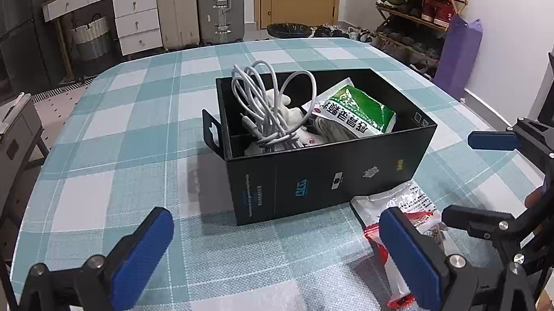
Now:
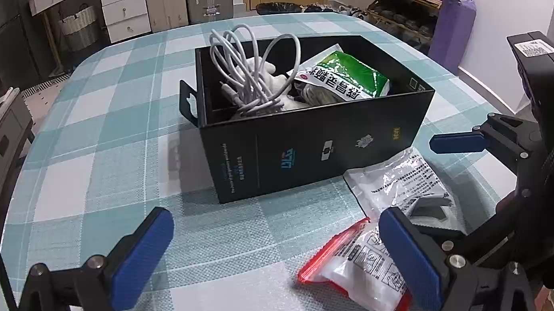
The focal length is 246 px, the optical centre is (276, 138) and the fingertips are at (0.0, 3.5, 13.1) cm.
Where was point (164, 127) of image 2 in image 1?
[183, 150]
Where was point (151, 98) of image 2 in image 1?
[169, 120]
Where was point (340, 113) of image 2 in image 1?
[351, 148]
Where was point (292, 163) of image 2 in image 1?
[306, 191]
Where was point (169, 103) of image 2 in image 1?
[187, 126]
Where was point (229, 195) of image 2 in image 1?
[247, 218]
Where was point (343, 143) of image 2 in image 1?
[351, 173]
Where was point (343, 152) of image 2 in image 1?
[351, 181]
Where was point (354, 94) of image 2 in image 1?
[362, 128]
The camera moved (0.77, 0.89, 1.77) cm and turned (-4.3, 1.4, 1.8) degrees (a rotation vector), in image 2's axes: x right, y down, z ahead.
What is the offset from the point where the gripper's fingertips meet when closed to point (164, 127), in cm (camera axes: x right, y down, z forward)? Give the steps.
Same point in image 1: (183, 150)
Lens distortion: too large to triangulate
Depth ≈ 23.3 cm
Right of the camera ≈ -11.4 cm
Down from the camera ≈ -1.1 cm
From the fingertips = (right, down, depth) − fingertips = (-11.4, -1.1, 23.3) − (0.0, 3.5, 13.1) = (-11.4, -4.6, 10.2) cm
Is that point where the fingertips would close? no
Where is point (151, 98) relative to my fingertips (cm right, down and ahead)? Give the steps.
Same point in image 1: (169, 120)
Lens distortion: too large to triangulate
Depth ≈ 27.4 cm
Right of the camera ≈ -15.5 cm
Down from the camera ≈ -5.0 cm
From the fingertips = (right, down, depth) − fingertips = (-15.5, -5.0, 27.4) − (0.0, 3.5, 13.1) = (-15.5, -8.5, 14.3) cm
Is that point where the fingertips would close? no
